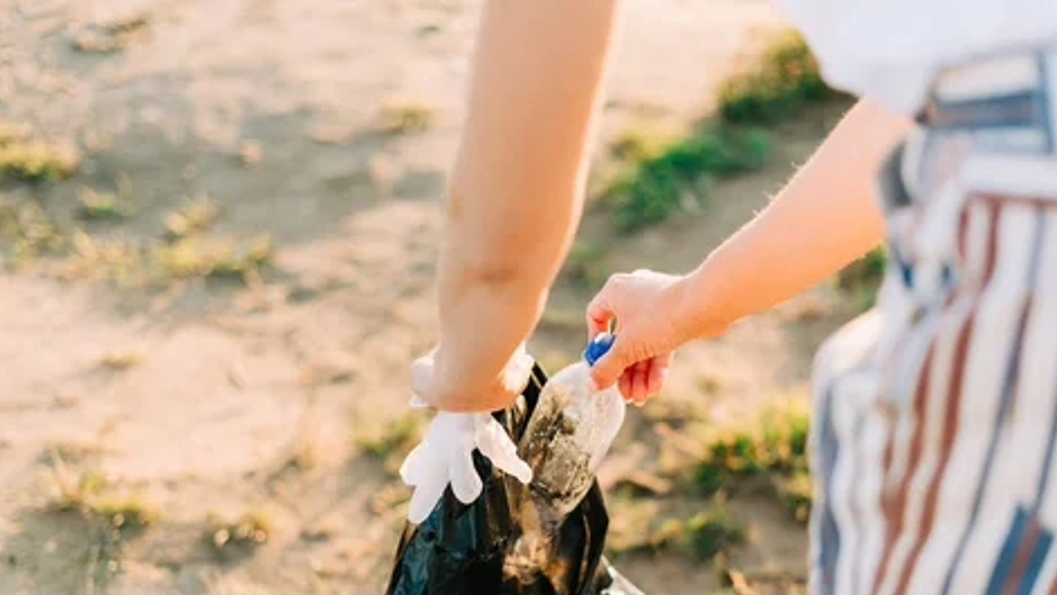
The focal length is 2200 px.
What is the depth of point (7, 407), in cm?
261.2
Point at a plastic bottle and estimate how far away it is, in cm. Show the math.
Position in the image: (571, 434)
Endpoints: (546, 522), (600, 335)
Size in pixels = √((600 - 546)² + (522 - 335)²) = 195 px
Real size ≈ 15.8 cm
Depth = focal length · real size / size in pixels = 2200 · 15.8 / 195 = 178.3 cm
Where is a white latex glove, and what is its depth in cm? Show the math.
Position in the image: (456, 461)
Endpoints: (409, 486), (508, 434)
Size in pixels = √((508 - 409)² + (486 - 434)²) = 112 px
Real size ≈ 8.6 cm
Depth = focal length · real size / size in pixels = 2200 · 8.6 / 112 = 168.9 cm
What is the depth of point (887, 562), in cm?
129.5
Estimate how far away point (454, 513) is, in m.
1.768
